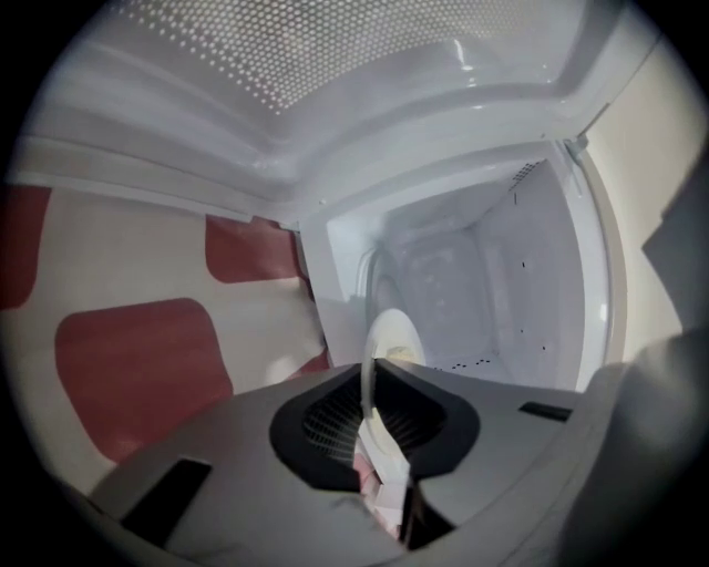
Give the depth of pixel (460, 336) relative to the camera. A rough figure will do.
Depth: 13 in.
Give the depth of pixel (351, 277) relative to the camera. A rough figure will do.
Depth: 6 in.
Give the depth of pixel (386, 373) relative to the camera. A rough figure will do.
Depth: 4 in.
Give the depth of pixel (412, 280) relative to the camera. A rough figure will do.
Depth: 14 in.
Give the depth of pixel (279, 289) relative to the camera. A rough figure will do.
Depth: 5 in.
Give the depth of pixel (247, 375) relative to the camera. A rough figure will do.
Depth: 3 in.
